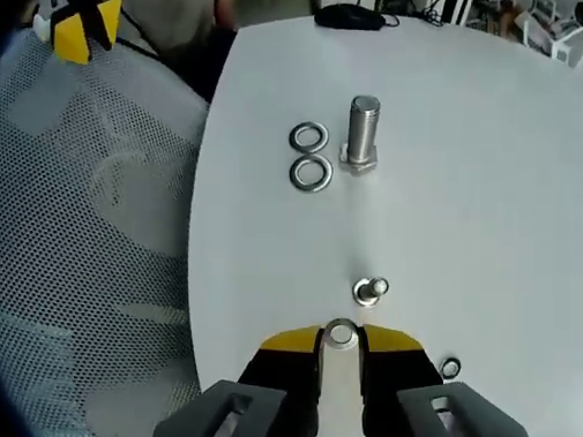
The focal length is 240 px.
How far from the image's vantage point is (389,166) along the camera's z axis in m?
0.194

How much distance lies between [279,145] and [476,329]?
232 millimetres

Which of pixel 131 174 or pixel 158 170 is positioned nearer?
pixel 131 174

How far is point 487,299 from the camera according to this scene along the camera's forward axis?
0.139m

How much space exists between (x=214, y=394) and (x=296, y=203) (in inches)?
6.17

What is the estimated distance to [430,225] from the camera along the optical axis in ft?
0.558

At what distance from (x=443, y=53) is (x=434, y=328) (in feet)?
1.207

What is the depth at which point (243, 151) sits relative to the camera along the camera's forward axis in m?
0.225

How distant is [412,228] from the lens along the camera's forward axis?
0.172m

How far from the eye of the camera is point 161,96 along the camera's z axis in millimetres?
214

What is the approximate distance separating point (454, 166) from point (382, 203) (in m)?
0.084

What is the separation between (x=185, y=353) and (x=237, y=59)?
0.375m

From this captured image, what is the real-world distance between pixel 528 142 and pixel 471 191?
0.141 meters

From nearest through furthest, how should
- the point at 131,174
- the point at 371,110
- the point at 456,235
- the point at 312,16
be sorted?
the point at 371,110 → the point at 456,235 → the point at 131,174 → the point at 312,16

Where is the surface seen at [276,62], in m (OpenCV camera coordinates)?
(-0.027, -0.205, 0.276)

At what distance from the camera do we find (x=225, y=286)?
0.182 meters

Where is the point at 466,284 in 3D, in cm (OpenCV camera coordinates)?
(13.3, 5.2, 14.8)

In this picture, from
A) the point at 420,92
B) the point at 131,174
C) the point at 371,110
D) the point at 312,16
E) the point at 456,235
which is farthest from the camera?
the point at 312,16

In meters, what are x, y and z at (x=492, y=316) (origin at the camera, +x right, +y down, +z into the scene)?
(0.156, 0.080, 0.133)

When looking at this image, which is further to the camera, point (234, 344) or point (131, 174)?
point (131, 174)

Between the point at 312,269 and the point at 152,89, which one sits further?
the point at 152,89

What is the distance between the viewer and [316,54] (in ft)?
0.889

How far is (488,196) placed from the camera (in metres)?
0.168
